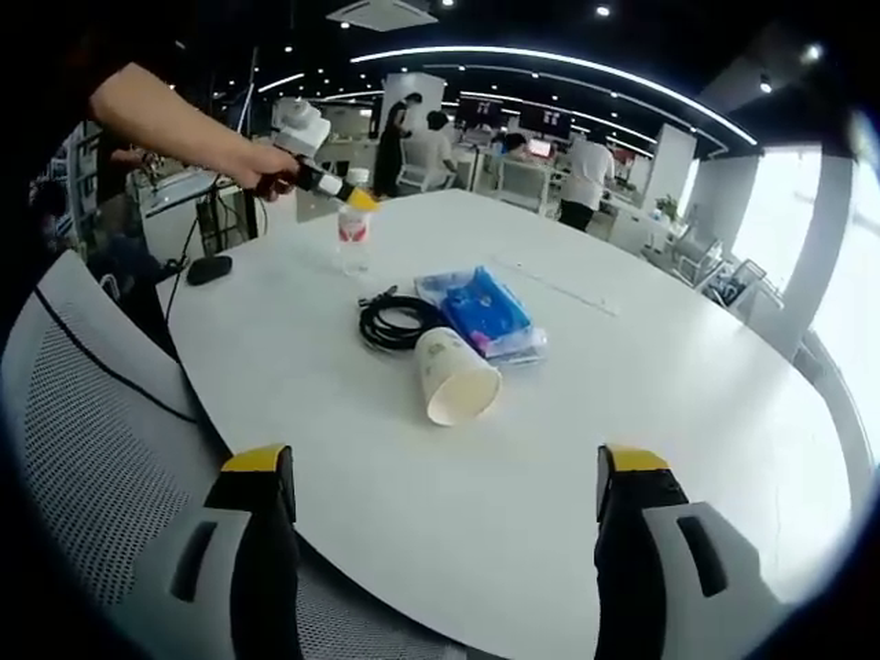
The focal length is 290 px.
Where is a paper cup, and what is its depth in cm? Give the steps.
Position in the image: (459, 384)
Opposite edges: (426, 403), (474, 350)
Size in pixels = sqrt((474 - 426)^2 + (403 - 350)^2) = 72 px
Physical size ≈ 6.6 cm
Depth = focal length * physical size / size in pixels = 290 * 6.6 / 72 = 26.6 cm
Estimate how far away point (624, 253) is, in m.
0.889
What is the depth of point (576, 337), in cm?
42.4
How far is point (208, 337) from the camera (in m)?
0.300
